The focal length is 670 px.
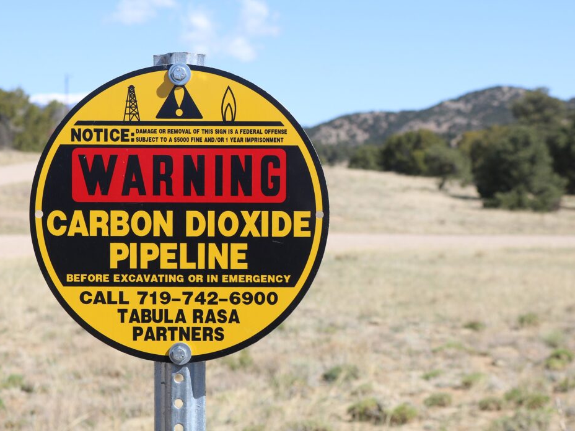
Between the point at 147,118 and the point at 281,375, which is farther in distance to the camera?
the point at 281,375

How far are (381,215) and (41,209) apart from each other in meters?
36.5

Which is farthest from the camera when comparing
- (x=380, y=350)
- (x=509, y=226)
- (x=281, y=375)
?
(x=509, y=226)

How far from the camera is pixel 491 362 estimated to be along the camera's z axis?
7.06 meters

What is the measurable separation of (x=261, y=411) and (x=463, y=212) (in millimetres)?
39578

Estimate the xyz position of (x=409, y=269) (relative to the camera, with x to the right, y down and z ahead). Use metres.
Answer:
(2.97, 1.31, 16.27)

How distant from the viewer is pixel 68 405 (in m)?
4.48

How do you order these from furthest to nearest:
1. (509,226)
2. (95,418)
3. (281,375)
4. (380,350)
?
1. (509,226)
2. (380,350)
3. (281,375)
4. (95,418)

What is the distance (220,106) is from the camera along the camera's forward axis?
1.65 meters

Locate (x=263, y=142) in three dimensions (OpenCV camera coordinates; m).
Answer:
(-0.06, -0.18, 1.66)

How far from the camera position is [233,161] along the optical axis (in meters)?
1.65

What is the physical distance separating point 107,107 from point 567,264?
18909 mm

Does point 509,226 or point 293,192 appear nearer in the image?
point 293,192

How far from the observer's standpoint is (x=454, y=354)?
7212 mm

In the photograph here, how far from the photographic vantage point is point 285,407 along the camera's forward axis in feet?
15.3

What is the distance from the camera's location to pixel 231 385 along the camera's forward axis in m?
5.48

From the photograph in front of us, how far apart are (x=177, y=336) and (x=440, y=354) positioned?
240 inches

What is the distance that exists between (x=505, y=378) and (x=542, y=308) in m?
4.73

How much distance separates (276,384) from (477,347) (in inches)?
121

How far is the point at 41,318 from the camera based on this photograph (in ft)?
28.5

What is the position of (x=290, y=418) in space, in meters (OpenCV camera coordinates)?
(0.02, 1.34, 4.42)

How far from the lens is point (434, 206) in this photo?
4470 centimetres

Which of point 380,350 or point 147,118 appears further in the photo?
point 380,350
